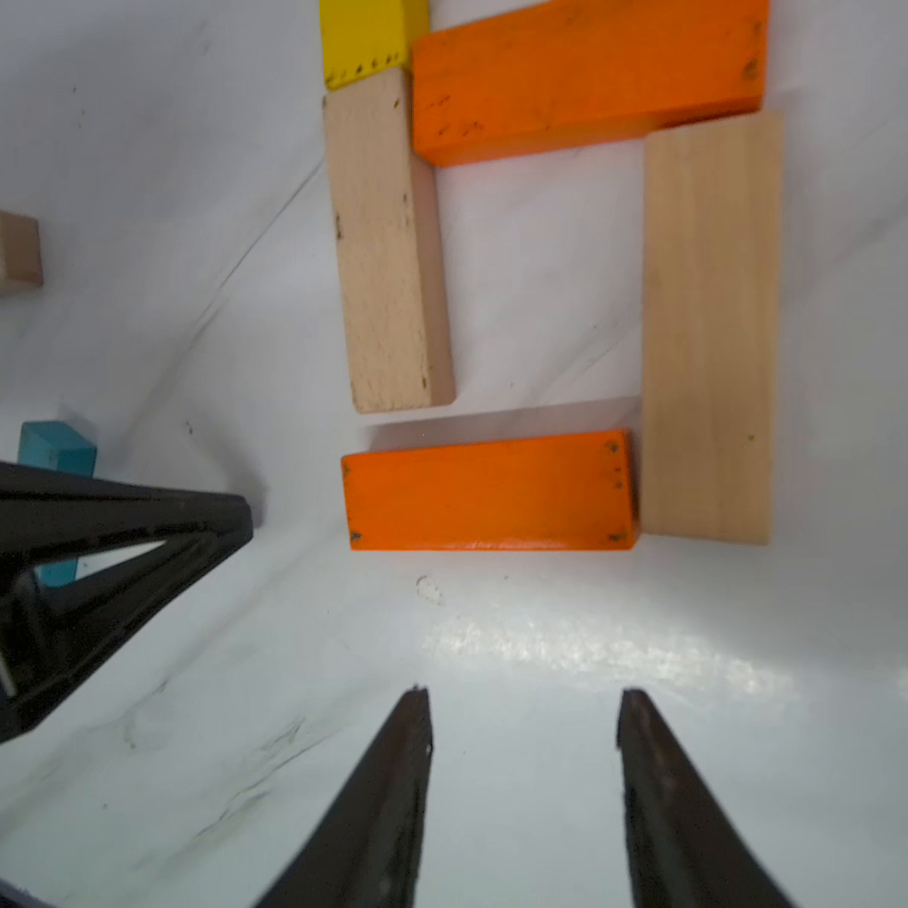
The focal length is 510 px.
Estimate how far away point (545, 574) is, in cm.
15.3
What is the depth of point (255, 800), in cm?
20.6
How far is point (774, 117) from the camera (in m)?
0.109
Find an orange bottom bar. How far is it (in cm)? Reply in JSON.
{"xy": [491, 490], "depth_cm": 14.2}
